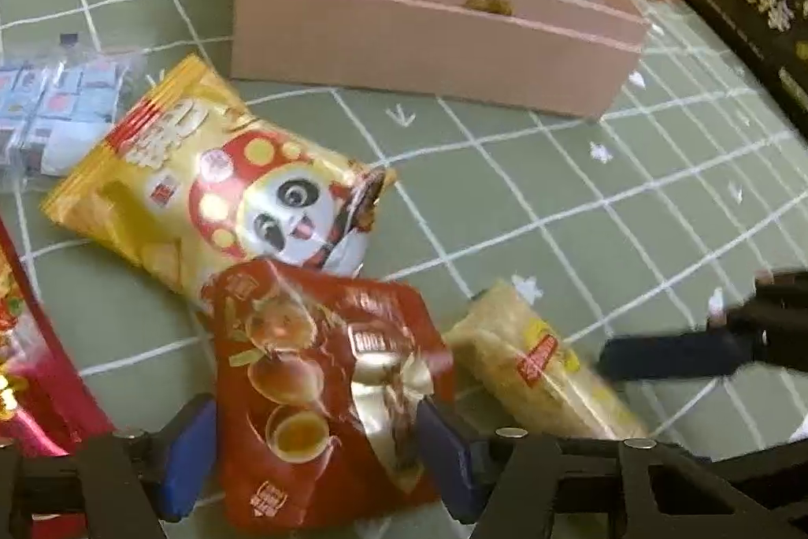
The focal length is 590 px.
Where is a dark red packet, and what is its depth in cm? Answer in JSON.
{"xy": [323, 389], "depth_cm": 14.5}
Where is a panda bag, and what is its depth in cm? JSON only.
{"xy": [229, 184], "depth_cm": 18.3}
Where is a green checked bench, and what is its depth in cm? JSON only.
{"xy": [513, 184], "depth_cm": 25.1}
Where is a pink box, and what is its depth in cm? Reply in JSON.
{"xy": [434, 43], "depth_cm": 24.8}
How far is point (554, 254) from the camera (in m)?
0.233
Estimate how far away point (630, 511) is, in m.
0.069
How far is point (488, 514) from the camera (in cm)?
7.3
